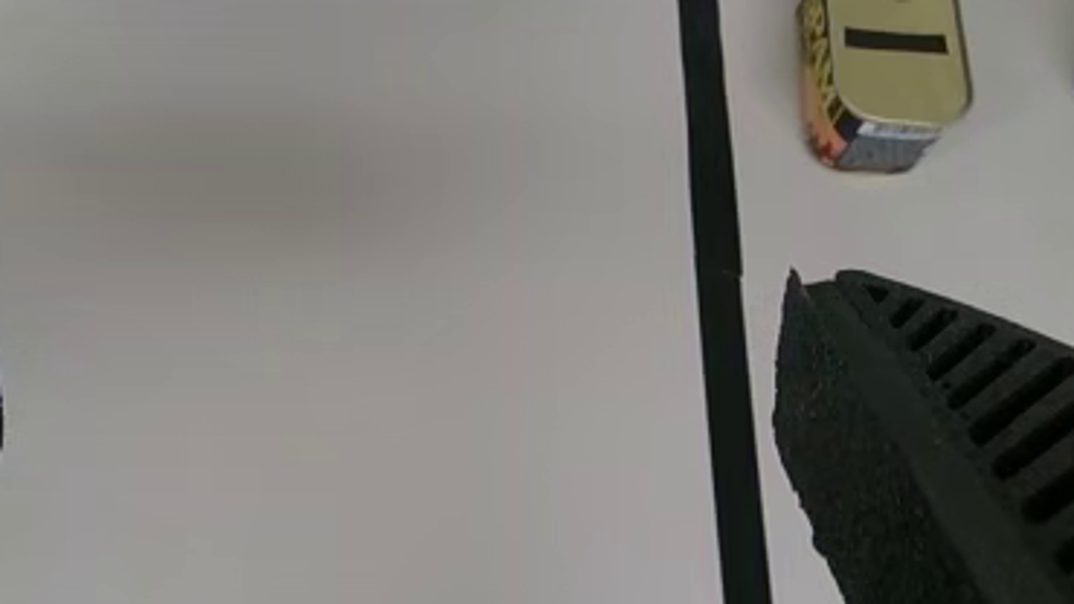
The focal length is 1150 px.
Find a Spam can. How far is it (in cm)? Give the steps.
Pixel: (883, 33)
Edge pixels: (803, 51), (963, 42)
Size in the image = sqrt((963 - 803)^2 + (51 - 42)^2) = 160 px
Physical size ≈ 6.4 cm
Depth = focal length * physical size / size in the image = 1150 * 6.4 / 160 = 46.0 cm
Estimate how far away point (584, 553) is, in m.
0.426
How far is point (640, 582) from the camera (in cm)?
42.2
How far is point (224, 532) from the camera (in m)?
0.427
